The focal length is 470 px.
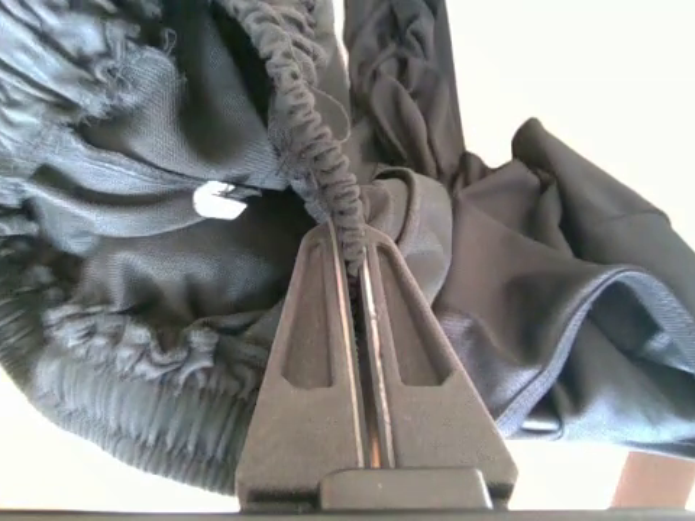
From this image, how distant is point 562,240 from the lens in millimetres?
272

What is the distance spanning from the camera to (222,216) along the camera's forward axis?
15.2 centimetres

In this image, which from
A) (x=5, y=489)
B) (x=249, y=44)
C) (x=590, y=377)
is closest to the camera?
(x=249, y=44)

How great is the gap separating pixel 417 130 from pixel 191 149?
208 millimetres

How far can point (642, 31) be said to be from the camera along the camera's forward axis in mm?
383

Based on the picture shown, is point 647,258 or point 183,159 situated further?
point 647,258

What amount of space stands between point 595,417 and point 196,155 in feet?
0.655

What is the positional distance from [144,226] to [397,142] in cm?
20.8

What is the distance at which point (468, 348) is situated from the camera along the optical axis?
0.693 feet

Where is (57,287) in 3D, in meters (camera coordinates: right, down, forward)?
(-0.100, 0.009, 0.153)

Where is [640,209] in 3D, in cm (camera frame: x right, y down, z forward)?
(16.2, -2.9, 27.3)

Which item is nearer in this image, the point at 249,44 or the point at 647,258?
the point at 249,44

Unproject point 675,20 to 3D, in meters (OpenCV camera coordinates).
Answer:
(0.238, -0.175, 0.359)

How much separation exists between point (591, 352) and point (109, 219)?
0.211 metres

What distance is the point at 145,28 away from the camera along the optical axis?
0.129 m

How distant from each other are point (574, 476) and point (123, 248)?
0.701 meters

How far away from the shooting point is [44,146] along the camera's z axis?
134mm

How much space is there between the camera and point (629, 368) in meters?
0.228

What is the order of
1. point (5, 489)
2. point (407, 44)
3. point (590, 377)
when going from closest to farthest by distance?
point (590, 377) → point (407, 44) → point (5, 489)

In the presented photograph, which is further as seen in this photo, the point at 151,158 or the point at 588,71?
the point at 588,71

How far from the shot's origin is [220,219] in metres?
0.154

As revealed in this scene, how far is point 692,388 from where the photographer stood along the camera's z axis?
0.225 m
